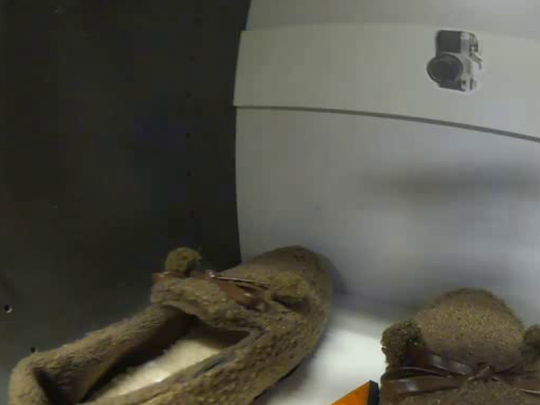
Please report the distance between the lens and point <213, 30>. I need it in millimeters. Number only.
223
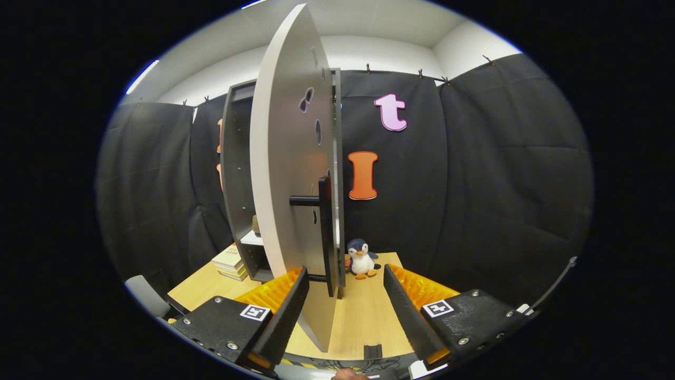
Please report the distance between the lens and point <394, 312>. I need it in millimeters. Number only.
476
